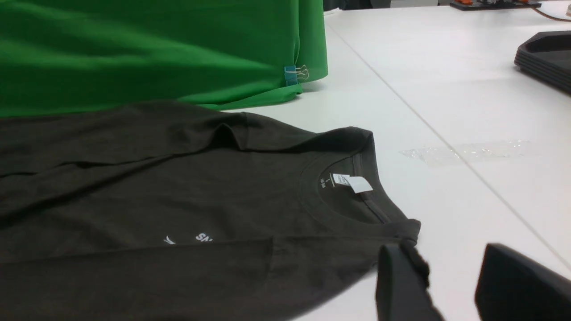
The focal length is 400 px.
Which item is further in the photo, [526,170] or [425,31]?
[425,31]

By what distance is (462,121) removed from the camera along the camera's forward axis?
589 mm

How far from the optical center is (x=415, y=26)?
1059 mm

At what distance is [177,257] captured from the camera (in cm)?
36.6

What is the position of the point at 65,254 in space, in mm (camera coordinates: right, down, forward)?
(-207, 79, 369)

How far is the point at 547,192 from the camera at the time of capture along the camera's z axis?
0.439 metres

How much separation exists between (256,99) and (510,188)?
384 mm

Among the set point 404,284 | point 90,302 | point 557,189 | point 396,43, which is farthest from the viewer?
point 396,43

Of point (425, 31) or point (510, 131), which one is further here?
point (425, 31)

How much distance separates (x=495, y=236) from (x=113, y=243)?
14.14 inches

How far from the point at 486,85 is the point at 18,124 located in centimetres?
74.8

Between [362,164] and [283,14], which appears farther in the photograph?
[283,14]

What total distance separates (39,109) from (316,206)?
0.475 metres

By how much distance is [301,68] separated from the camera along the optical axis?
0.655 meters

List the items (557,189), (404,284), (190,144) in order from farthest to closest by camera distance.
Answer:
(190,144)
(557,189)
(404,284)

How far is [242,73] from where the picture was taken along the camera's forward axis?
2.088ft

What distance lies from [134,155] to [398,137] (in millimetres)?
349

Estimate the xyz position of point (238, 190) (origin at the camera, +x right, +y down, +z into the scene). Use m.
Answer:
(-0.062, 0.025, 0.453)

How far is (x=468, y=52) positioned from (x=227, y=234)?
27.99 inches

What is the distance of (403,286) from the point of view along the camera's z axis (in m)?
0.090

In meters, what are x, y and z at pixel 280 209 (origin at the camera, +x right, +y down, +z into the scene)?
(-0.013, 0.044, 0.419)

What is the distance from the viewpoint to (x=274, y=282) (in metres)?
0.337

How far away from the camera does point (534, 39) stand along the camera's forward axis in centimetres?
79.2
